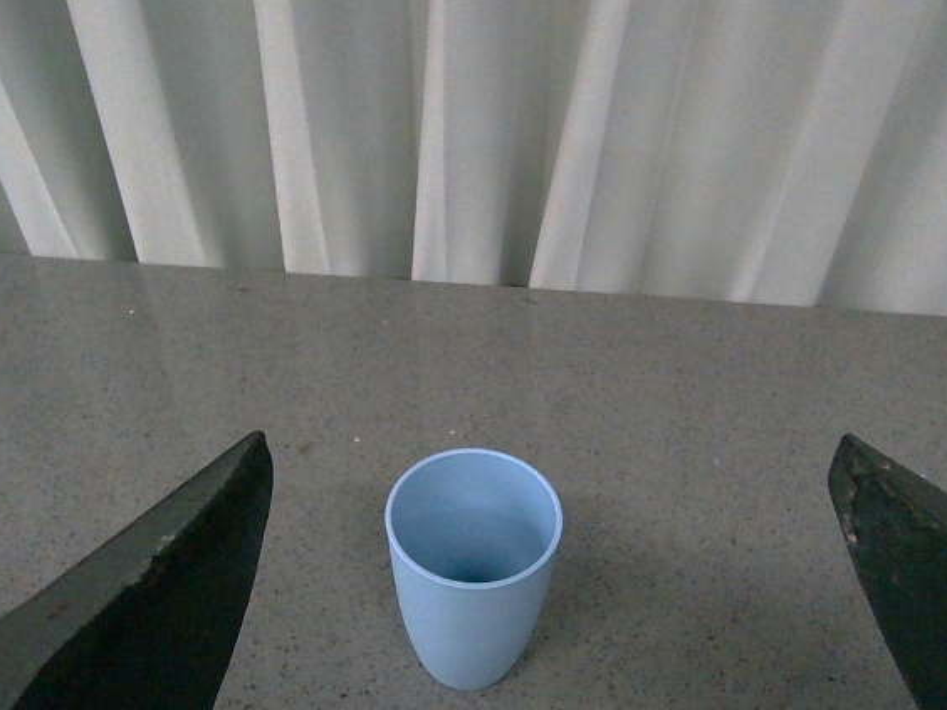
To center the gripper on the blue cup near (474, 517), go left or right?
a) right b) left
b
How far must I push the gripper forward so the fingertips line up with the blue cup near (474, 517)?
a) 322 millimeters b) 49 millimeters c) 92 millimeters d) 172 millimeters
d
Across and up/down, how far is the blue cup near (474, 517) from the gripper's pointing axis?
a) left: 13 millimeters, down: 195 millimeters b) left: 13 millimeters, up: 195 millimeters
a
